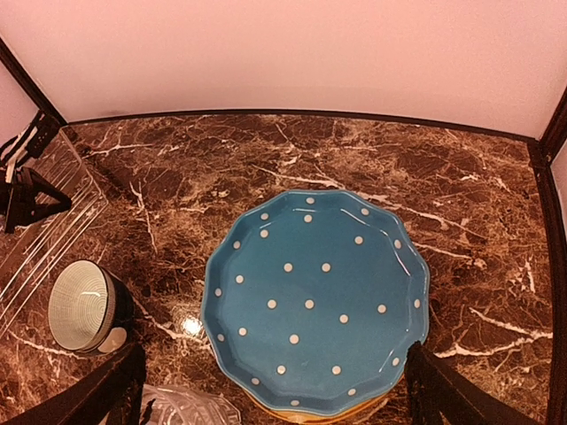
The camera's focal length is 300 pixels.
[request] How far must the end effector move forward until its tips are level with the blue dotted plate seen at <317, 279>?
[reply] That'd be 0.146 metres.
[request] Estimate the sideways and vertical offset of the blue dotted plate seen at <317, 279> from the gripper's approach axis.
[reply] Go 0.036 metres to the right and 0.076 metres down.
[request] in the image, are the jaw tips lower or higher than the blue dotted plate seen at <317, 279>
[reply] The jaw tips are lower in the image.
